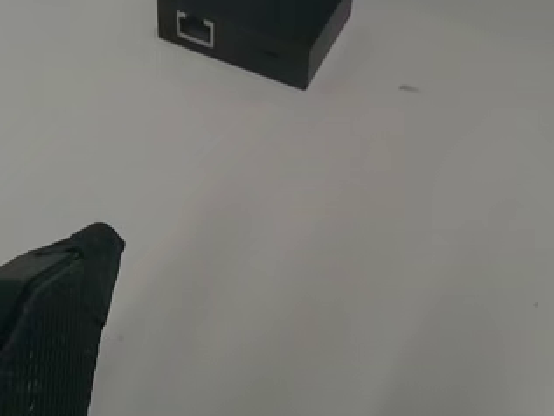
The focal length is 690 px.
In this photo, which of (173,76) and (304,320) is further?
(173,76)

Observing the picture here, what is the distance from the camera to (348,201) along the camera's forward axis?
0.202 m

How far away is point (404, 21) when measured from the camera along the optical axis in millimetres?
252

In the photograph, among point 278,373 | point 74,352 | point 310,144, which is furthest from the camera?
point 310,144

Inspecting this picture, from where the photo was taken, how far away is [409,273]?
186mm

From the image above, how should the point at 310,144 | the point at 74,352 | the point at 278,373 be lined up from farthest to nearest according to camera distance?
the point at 310,144 > the point at 278,373 > the point at 74,352

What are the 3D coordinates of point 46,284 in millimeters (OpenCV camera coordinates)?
(-26, 9, 79)

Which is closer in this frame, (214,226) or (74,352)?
(74,352)

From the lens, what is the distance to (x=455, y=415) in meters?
0.162

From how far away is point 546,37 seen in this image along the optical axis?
9.88 inches

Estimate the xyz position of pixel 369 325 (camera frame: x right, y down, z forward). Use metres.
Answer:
(0.024, 0.030, 0.176)

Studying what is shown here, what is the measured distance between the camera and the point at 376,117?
0.224m

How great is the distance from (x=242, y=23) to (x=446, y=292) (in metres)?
0.107

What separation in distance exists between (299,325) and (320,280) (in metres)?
0.015

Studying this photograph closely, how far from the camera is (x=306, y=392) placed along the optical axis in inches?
6.43

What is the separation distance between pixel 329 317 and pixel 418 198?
1.95 inches

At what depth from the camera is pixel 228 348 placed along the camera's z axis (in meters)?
0.168

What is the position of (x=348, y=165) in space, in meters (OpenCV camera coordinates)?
(0.022, -0.013, 0.211)

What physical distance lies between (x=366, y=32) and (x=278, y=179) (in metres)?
0.076

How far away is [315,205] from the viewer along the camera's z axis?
20.1 cm

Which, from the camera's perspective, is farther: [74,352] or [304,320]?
[304,320]

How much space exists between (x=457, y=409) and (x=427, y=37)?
0.139 m

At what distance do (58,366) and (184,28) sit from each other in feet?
0.562
